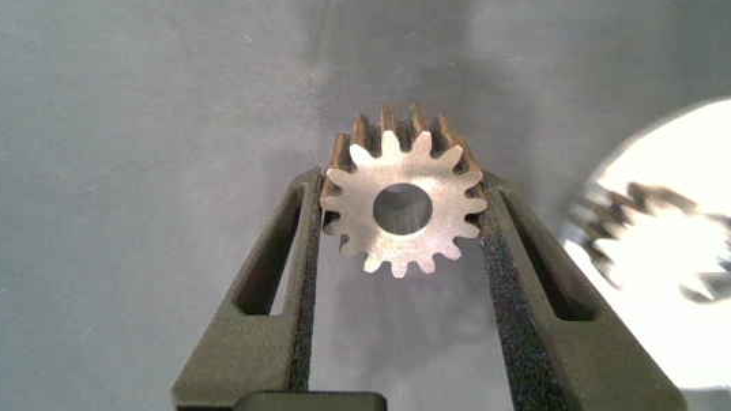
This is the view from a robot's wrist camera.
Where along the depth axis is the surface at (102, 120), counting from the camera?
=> It's about 171 mm away.
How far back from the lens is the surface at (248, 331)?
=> It's 73 mm away.
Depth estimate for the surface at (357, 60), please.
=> 161 mm.
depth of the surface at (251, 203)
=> 185 mm or so.
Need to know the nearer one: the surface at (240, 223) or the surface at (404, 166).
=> The surface at (404, 166) is nearer the lens.
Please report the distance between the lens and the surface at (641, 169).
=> Around 170 mm.
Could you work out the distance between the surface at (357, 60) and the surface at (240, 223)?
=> About 84 mm apart.
